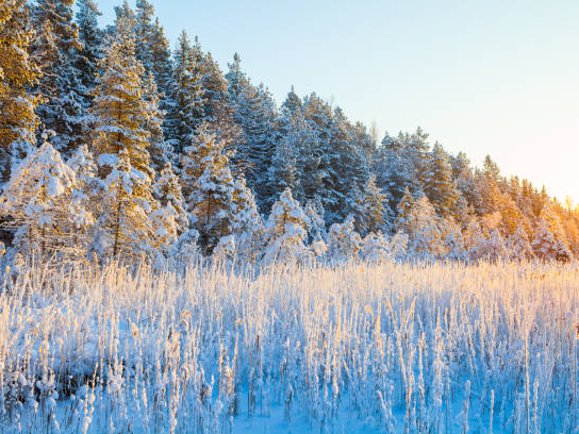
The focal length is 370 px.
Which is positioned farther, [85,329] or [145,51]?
[145,51]

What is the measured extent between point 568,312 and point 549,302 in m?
1.18

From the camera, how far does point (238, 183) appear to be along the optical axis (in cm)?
1801

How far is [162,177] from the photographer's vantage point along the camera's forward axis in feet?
55.2

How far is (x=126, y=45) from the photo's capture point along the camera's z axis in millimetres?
18497

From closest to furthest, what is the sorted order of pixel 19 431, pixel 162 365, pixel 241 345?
pixel 19 431
pixel 162 365
pixel 241 345

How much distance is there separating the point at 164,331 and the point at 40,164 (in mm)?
5157

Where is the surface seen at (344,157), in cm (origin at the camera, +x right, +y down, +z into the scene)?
(578, -624, 3897)

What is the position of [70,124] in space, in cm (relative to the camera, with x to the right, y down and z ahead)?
(-1235, -520, 2086)

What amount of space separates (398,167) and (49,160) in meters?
41.3

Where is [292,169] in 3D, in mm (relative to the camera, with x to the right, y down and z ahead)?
(217, -3941, 30702)

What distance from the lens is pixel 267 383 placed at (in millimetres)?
3447

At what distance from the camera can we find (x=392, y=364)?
3635mm

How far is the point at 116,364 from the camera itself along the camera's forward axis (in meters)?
2.75

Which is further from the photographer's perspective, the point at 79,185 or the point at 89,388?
the point at 79,185

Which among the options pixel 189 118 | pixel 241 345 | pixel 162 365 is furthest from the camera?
pixel 189 118

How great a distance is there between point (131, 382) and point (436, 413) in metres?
2.74

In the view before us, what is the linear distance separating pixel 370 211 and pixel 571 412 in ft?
105

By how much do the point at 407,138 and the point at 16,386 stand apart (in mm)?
63069

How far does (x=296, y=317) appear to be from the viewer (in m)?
4.73

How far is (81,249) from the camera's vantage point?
28.3ft

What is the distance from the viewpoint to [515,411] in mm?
2997

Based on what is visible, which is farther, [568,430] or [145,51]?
[145,51]
